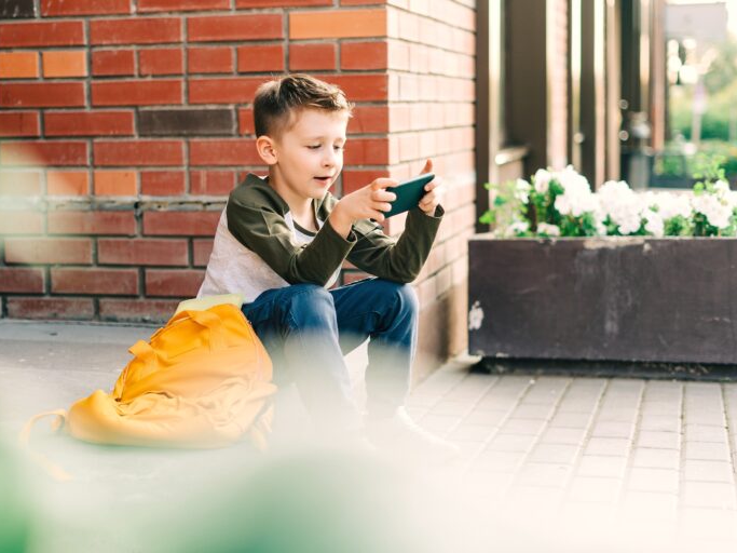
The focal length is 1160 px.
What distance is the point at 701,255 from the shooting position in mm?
4832

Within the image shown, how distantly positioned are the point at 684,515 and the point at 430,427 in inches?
47.0

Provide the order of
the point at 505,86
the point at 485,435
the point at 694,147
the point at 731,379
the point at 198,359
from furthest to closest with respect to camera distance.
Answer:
the point at 694,147
the point at 505,86
the point at 731,379
the point at 485,435
the point at 198,359

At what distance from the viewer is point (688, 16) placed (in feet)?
57.2

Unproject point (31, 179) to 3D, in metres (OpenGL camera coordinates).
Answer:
(-1.32, 0.38, -4.57)

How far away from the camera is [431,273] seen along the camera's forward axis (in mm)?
4932

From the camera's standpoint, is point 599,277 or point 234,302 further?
point 599,277

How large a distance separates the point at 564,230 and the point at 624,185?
36 cm

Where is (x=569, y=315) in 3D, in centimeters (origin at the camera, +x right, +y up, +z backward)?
(86, -17, -496)

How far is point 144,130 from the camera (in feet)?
14.7

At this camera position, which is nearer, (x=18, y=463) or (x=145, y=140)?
(x=18, y=463)

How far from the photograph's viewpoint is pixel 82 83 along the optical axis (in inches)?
177

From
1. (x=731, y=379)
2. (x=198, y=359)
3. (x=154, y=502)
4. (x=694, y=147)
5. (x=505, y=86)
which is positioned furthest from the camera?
(x=694, y=147)

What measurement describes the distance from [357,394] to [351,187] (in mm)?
778

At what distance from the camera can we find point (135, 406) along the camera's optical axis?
3.02 meters

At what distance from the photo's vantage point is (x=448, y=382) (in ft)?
16.0

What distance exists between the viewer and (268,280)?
348 centimetres

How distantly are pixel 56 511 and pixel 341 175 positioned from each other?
2.05 meters

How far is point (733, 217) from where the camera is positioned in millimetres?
4991

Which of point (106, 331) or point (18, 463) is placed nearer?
point (18, 463)

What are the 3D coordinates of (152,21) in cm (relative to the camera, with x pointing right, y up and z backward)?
(-82, 97, -441)

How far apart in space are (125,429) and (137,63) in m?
1.96

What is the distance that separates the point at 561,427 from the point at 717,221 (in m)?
1.35
